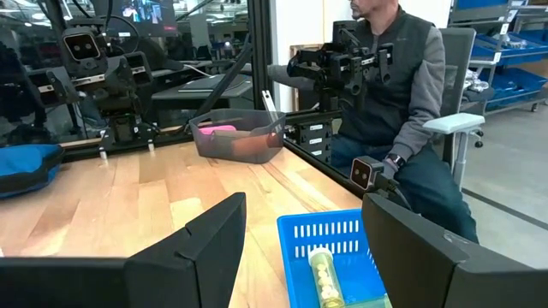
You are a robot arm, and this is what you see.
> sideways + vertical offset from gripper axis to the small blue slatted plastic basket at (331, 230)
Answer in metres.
Right by 0.057 metres, down by 0.148 metres
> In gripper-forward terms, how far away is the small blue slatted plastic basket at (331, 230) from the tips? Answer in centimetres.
19.4 centimetres
